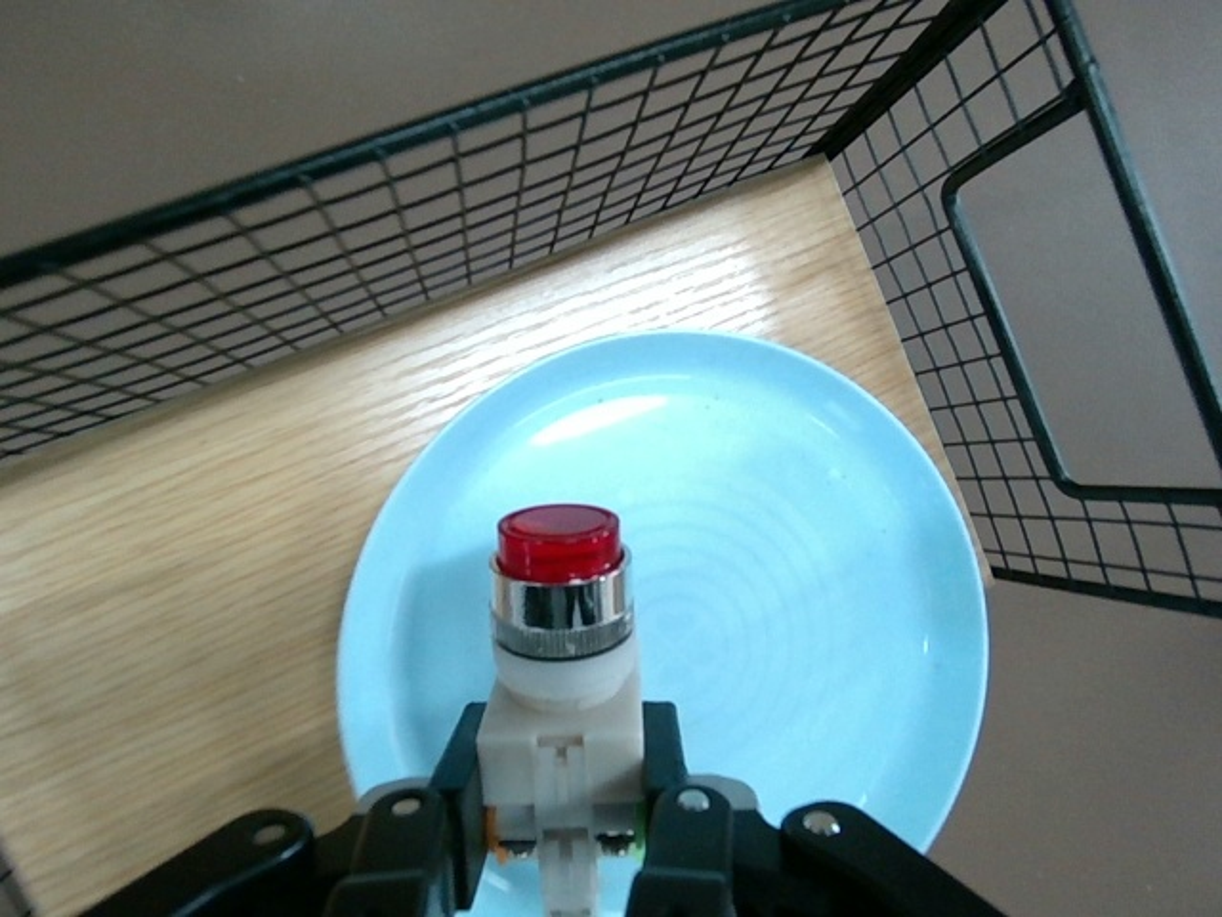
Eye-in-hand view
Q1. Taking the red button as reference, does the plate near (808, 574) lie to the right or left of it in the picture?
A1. Right.

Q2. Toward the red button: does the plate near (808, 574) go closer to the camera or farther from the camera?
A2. Closer.

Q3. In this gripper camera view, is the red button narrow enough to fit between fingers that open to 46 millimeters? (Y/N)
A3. Y.

